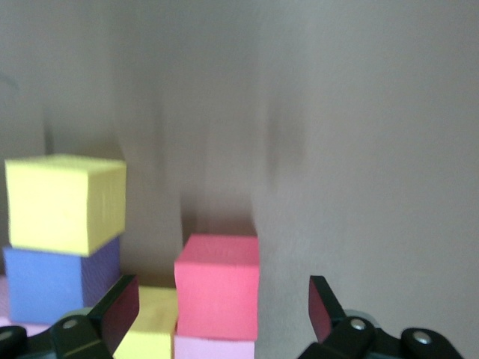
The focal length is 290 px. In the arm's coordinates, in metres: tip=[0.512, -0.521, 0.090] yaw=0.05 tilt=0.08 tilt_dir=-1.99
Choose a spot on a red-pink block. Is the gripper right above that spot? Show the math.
Red-pink block: at (217, 267)
Where the gripper would land: (229, 263)
Offset right in the picture ≈ -0.007 m
Offset up in the picture ≈ -0.001 m
Picture right, in the arm's axes = (cos(yaw), sin(yaw)) = (cos(0.05), sin(0.05)) = (0.999, 0.050)
Picture up, in the arm's axes = (-sin(yaw), cos(yaw)) = (-0.050, 0.999)
Move = offset right × picture right + offset up × picture up = -0.007 × (0.999, 0.050) + (-0.001) × (-0.050, 0.999) = (-0.007, -0.001) m
Goal = tip + move = (0.512, -0.521) + (-0.007, -0.001) = (0.505, -0.522) m
Length of the move = √((-0.007)² + (-0.001)²) = 0.007 m
Lined up (within 0.02 m)? 0.007 < 0.02, so yes
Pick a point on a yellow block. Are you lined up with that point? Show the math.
Yellow block: at (148, 339)
Where the gripper would land: (229, 263)
Offset right in the picture ≈ -0.061 m
Offset up in the picture ≈ -0.060 m
Picture right, in the arm's axes = (cos(yaw), sin(yaw)) = (cos(0.05), sin(0.05)) = (0.999, 0.050)
Picture up, in the arm's axes = (-sin(yaw), cos(yaw)) = (-0.050, 0.999)
Move = offset right × picture right + offset up × picture up = -0.061 × (0.999, 0.050) + (-0.060) × (-0.050, 0.999) = (-0.058, -0.063) m
Goal = tip + move = (0.512, -0.521) + (-0.058, -0.063) = (0.454, -0.584) m
Length of the move = √((-0.058)² + (-0.063)²) = 0.086 m
Lined up (within 0.02 m)? 0.086 ≥ 0.02, so no
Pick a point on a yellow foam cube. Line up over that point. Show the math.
Yellow foam cube: at (65, 197)
Where the gripper would land: (229, 263)
Offset right in the picture ≈ -0.113 m
Offset up in the picture ≈ 0.047 m
Picture right, in the arm's axes = (cos(yaw), sin(yaw)) = (cos(0.05), sin(0.05)) = (0.999, 0.050)
Picture up, in the arm's axes = (-sin(yaw), cos(yaw)) = (-0.050, 0.999)
Move = offset right × picture right + offset up × picture up = -0.113 × (0.999, 0.050) + 0.047 × (-0.050, 0.999) = (-0.115, 0.041) m
Goal = tip + move = (0.512, -0.521) + (-0.115, 0.041) = (0.397, -0.480) m
Length of the move = √((-0.115)² + 0.041²) = 0.122 m
Lined up before moving (within 0.02 m)? 0.122 ≥ 0.02, so no
